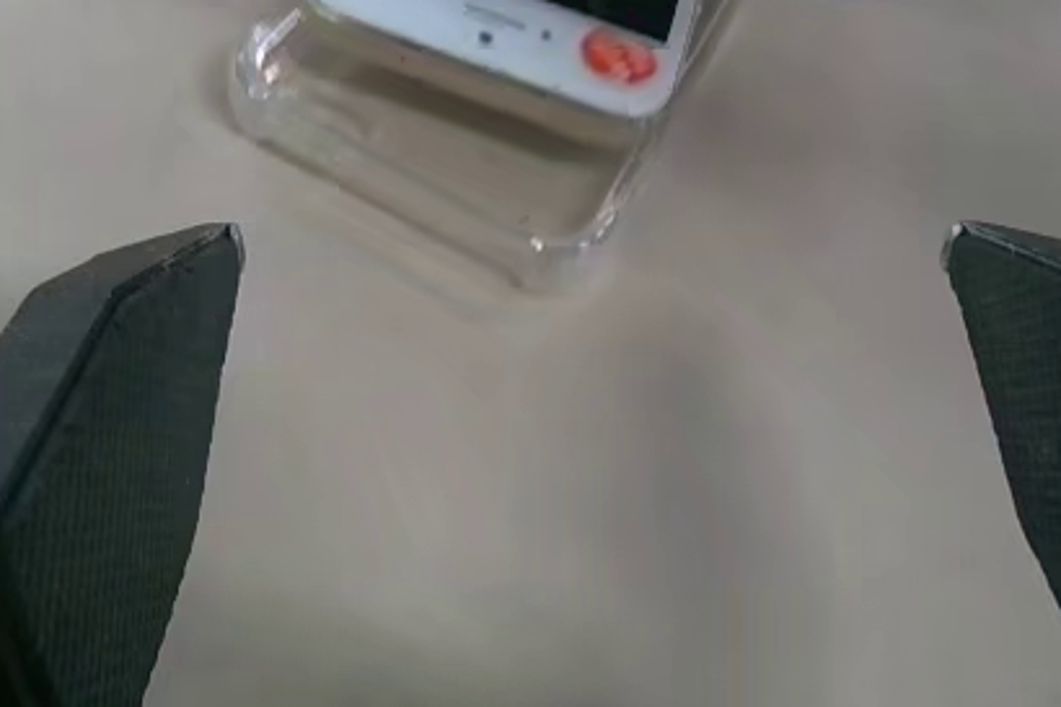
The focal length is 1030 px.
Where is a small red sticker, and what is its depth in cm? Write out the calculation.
Pixel: (622, 60)
Endpoints: (582, 43), (653, 74)
Size in the image = √((653 - 582)² + (74 - 43)²) = 77 px
Physical size ≈ 1.1 cm
Depth = focal length · physical size / size in the image = 1030 · 1.1 / 77 = 14.7 cm
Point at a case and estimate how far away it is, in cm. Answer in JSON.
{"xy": [531, 200], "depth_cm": 14.3}
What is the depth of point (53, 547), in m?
0.06
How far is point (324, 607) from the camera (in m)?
0.10
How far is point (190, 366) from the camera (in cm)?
8.7
